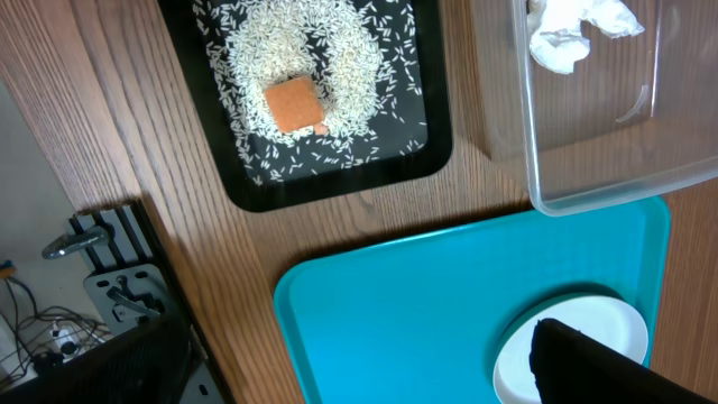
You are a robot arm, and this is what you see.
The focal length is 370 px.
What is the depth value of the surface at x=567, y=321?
~16.4 in

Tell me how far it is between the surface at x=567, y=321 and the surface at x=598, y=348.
~15.9 in

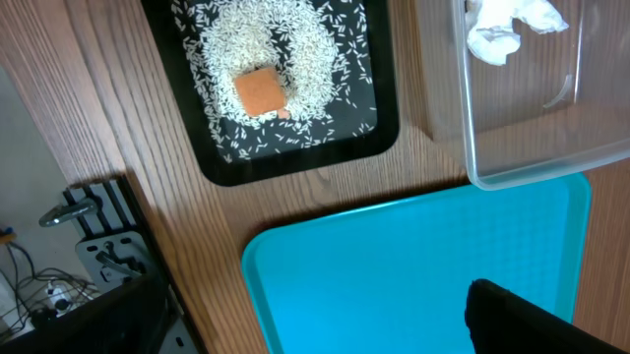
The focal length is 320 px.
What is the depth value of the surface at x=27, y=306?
~50.8 in

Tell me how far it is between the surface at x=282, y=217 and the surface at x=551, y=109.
~12.5 in

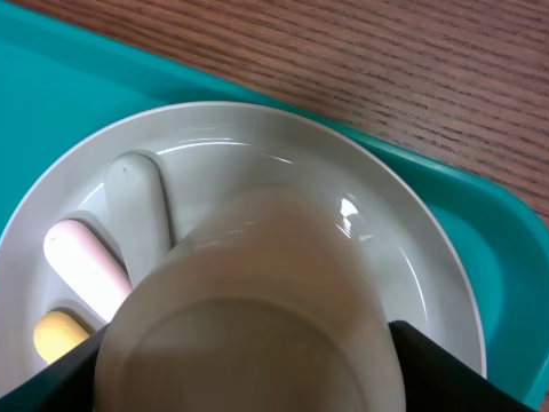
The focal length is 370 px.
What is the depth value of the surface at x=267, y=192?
~5.4 in

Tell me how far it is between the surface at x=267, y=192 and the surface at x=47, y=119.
~4.0 in

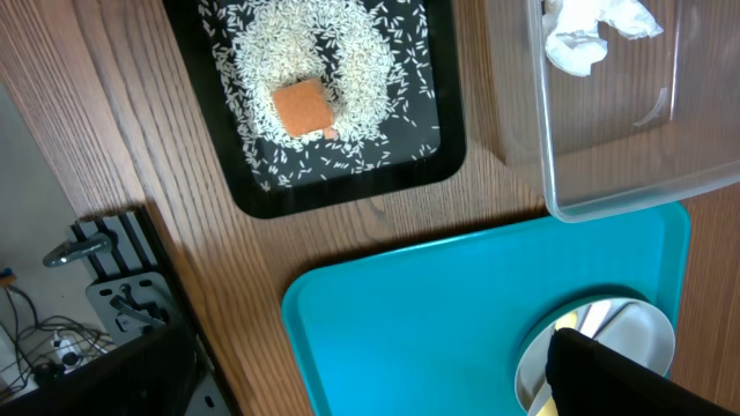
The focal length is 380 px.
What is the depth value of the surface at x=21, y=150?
~41.3 in

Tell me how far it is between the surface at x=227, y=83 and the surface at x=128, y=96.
~3.1 in

